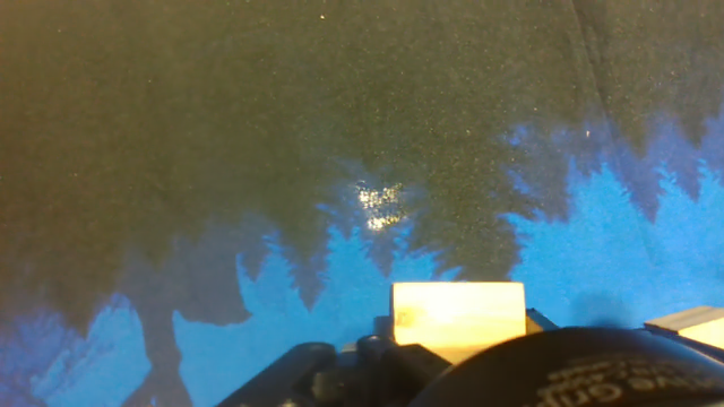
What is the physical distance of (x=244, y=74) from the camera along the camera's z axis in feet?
0.853

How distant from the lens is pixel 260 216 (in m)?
0.250

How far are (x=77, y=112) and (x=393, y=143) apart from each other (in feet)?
0.520

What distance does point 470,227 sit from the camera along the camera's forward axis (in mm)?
249

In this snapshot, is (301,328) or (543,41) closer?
(301,328)

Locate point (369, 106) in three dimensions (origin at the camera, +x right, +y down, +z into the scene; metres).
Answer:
(0.000, -0.050, 0.258)

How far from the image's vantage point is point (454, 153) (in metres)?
0.255

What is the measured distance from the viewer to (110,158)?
0.832ft

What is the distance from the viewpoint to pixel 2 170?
252 mm

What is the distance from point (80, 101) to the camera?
25.8 centimetres

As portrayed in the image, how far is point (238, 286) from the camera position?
245 millimetres

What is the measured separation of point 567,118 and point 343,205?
0.120m

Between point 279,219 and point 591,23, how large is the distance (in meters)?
0.188

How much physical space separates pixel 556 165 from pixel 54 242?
24.7 cm

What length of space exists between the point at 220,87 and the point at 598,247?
0.203 m

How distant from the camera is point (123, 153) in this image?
0.833 ft

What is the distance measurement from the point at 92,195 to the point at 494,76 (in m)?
0.208

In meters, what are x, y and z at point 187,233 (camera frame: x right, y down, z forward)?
(-0.088, 0.014, 0.248)

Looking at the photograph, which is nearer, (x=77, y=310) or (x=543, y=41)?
(x=77, y=310)

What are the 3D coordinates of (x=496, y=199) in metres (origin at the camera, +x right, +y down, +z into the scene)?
(0.062, -0.003, 0.251)
